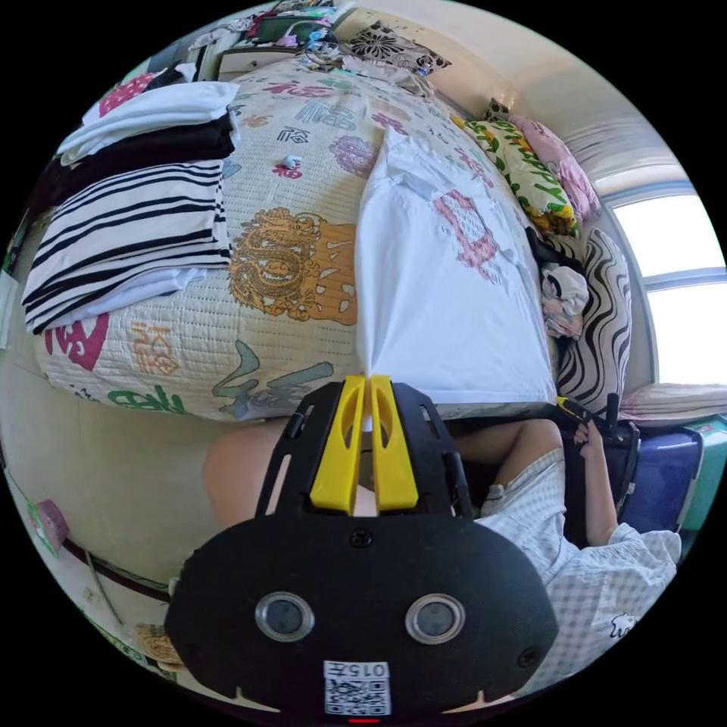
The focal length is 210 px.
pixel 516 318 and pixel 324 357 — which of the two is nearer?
pixel 324 357

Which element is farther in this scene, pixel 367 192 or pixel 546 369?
pixel 546 369

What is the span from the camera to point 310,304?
0.672ft

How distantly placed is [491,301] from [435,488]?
0.404 m

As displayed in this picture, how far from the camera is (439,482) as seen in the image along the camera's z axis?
0.063 meters

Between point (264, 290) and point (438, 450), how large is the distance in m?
0.199

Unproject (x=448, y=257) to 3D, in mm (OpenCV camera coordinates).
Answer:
(136, -187, 301)

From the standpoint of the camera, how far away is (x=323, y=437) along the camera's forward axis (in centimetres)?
8.1

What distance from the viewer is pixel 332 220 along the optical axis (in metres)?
0.229

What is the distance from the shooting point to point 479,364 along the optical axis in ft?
1.063

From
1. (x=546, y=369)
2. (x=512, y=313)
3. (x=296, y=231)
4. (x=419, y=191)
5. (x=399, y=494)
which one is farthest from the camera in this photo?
(x=546, y=369)

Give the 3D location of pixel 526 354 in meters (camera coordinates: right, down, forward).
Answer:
(0.379, -0.040, 0.412)

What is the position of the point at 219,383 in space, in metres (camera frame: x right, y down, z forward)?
(-0.148, 0.012, 0.186)

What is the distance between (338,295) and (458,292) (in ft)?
0.663

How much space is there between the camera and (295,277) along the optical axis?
20.3 cm

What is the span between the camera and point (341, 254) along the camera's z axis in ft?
0.758

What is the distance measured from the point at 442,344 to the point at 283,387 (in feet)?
0.699

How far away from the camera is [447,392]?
29.5 centimetres

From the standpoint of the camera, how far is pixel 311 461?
0.232ft

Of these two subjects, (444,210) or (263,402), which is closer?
(263,402)

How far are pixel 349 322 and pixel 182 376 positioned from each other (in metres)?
0.185

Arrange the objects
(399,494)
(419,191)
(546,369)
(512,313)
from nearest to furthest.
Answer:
(399,494), (419,191), (512,313), (546,369)
